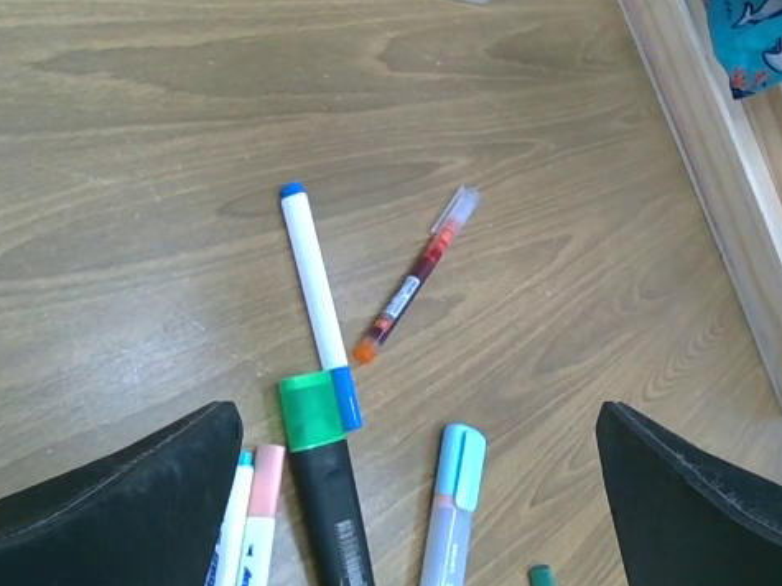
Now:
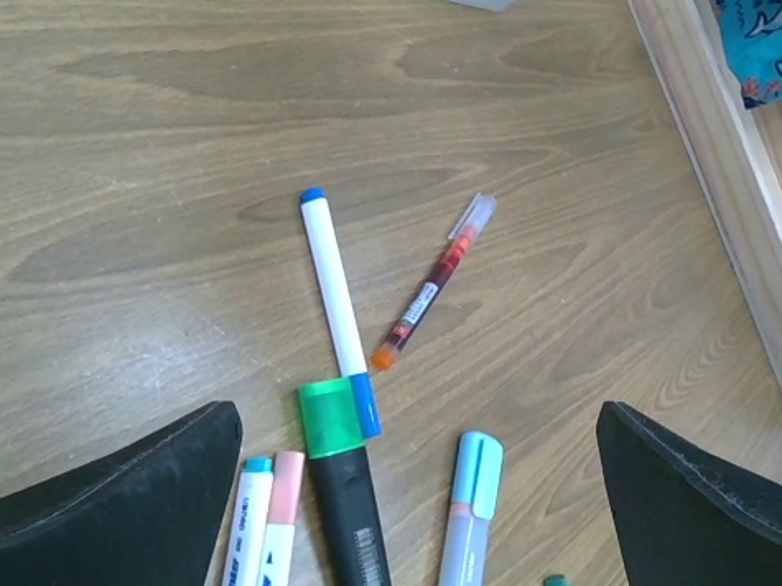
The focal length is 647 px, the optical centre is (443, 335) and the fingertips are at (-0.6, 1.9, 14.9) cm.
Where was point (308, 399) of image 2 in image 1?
[288, 392]
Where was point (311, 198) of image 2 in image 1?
[291, 193]
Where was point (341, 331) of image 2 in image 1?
[322, 326]
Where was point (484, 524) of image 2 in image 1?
[467, 516]
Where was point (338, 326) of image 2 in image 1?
[319, 321]
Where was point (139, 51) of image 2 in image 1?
[115, 48]
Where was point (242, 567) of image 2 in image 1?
[223, 559]
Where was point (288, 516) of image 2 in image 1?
[269, 508]
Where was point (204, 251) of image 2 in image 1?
[184, 246]
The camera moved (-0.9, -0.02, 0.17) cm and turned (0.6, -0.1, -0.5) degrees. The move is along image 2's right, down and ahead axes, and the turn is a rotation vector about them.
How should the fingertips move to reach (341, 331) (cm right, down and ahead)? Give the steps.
In image 1: (322, 326)
Lens distortion: small
Corrected for the turn = (322, 326) rotated by (-0.6, 0.1, 0.5) degrees = (323, 332)
Parallax in x = 323 - 341 = -18 px
Pixels from centre = 323 - 443 = -120 px
Depth = (focal length × move right - pixels from centre × move ahead) / parallax = (647 × (-0.9) - (-120) × 0.17) / (-18) = (-582.3 - (-20.4)) / (-18) = -561.9 / (-18) = 31.2 cm
Right of the camera = (x - centre x) × depth / focal length = (341 - 443) × 31.2 / 647 = -4.9 cm
Down from the camera = (y - centre y) × depth / focal length = (331 - 335) × 31.2 / 647 = -0.2 cm
From the fingertips = (right, down, depth) - fingertips = (-4.9, -0.2, 31.2) - (-0.6, 1.9, 14.9) = (-4.3, -2.1, 16.3) cm
Is that point where the fingertips would close? no
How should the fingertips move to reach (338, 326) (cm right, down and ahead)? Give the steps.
In image 1: (319, 321)
Lens distortion: small
Corrected for the turn = (319, 321) rotated by (-0.6, 0.1, 0.5) degrees = (320, 327)
Parallax in x = 320 - 338 = -18 px
Pixels from centre = 320 - 443 = -123 px
Depth = (focal length × move right - pixels from centre × move ahead) / parallax = (647 × (-0.9) - (-123) × 0.17) / (-18) = (-582.3 - (-20.91)) / (-18) = -561.39 / (-18) = 31.2 cm
Right of the camera = (x - centre x) × depth / focal length = (338 - 443) × 31.2 / 647 = -5.1 cm
Down from the camera = (y - centre y) × depth / focal length = (326 - 335) × 31.2 / 647 = -0.4 cm
From the fingertips = (right, down, depth) - fingertips = (-5.1, -0.4, 31.2) - (-0.6, 1.9, 14.9) = (-4.5, -2.3, 16.3) cm
Is that point where the fingertips would close? no
